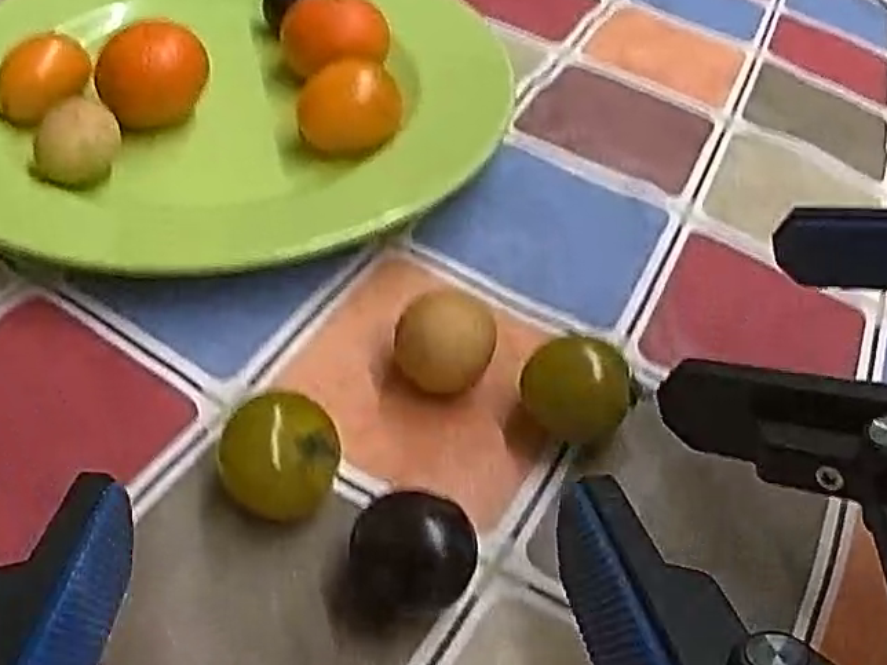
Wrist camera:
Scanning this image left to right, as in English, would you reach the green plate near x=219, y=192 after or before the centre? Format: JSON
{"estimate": "before"}
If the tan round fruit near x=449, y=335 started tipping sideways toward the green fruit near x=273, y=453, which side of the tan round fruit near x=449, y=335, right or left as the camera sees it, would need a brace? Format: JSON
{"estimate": "left"}
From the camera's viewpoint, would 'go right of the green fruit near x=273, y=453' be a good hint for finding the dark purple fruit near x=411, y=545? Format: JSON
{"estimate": "yes"}
